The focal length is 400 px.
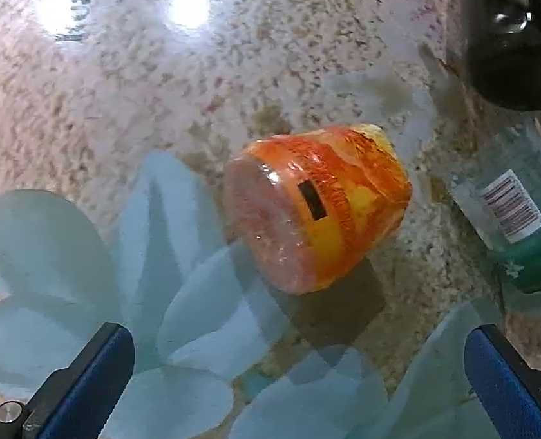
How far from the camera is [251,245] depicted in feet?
0.588

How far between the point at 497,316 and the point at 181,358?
18.6 centimetres

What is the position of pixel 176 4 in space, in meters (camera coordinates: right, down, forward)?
(-0.061, -0.133, 0.215)

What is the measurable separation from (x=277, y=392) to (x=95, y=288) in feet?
0.339

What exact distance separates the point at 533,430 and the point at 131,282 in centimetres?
17.4

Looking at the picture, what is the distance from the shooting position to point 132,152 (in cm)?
19.5

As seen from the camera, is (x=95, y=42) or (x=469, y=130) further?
(x=469, y=130)

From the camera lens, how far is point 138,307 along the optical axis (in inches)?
7.15

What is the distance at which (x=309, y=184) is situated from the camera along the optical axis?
136 millimetres

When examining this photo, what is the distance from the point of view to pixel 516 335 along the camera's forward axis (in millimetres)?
210

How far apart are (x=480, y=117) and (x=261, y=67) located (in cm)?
15.0

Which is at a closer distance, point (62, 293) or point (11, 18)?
point (62, 293)

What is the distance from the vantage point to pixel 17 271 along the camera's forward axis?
0.173m

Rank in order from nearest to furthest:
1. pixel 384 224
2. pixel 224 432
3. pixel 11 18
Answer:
pixel 384 224 < pixel 224 432 < pixel 11 18

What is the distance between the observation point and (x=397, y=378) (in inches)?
7.65

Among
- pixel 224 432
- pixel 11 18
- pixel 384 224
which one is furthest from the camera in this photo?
pixel 11 18

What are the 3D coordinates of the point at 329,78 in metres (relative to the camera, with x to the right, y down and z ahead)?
(0.034, -0.083, 0.221)

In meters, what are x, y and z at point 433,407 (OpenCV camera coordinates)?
(0.091, 0.108, 0.194)

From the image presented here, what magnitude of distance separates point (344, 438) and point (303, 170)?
0.143 meters

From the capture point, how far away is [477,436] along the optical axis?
0.194m

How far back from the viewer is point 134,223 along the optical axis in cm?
18.9

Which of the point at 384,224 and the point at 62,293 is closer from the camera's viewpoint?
the point at 384,224

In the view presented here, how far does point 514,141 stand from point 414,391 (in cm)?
14.4
